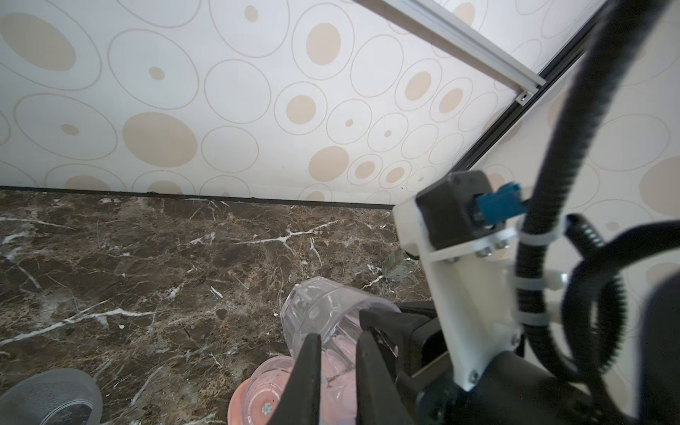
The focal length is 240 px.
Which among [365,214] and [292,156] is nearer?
[292,156]

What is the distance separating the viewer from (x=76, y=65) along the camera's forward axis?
0.310 meters

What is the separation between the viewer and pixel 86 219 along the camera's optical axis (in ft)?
1.244

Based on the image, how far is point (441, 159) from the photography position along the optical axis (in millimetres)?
717

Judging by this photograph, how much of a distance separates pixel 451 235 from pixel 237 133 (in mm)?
444

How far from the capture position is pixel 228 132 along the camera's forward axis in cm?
44.6

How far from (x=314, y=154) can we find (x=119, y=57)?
341 mm

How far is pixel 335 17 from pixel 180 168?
376mm

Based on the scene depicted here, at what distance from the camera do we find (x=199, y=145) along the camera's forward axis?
44.6cm

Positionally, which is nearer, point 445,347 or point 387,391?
point 387,391

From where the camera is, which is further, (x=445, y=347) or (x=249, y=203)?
(x=249, y=203)

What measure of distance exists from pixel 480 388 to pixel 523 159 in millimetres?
702

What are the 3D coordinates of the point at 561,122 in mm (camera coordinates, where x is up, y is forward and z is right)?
(25, 71, 67)

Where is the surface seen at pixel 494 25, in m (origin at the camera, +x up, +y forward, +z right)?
(0.332, 0.453, 0.299)

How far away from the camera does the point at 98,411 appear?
24.6cm

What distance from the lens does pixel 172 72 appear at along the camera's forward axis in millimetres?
349

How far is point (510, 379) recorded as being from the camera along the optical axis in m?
0.109

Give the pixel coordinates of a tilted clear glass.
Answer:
(316, 312)
